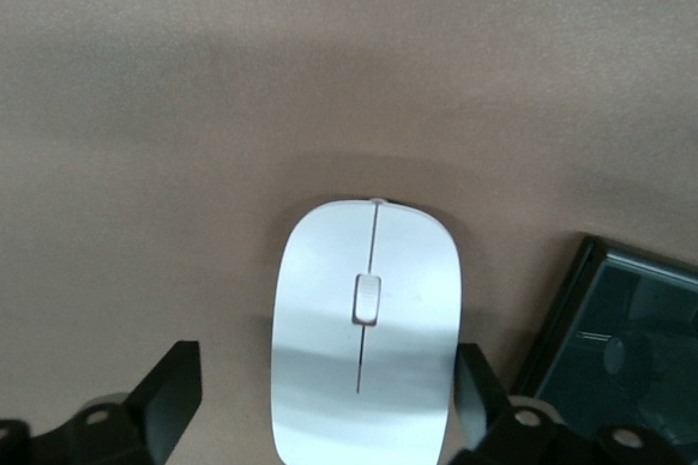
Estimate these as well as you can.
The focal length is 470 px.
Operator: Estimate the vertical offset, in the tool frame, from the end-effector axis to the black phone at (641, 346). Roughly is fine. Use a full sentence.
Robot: In the gripper frame, the black phone at (641, 346)'s up/down displacement from the approach line is 2 centimetres up.
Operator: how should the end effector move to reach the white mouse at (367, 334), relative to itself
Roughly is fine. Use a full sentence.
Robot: I can touch the white mouse at (367, 334) with my fingertips by moving 1 centimetre to the right, 2 centimetres up and 3 centimetres back.
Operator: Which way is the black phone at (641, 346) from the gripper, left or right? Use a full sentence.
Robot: With respect to the fingers, the black phone at (641, 346) is located on the right.
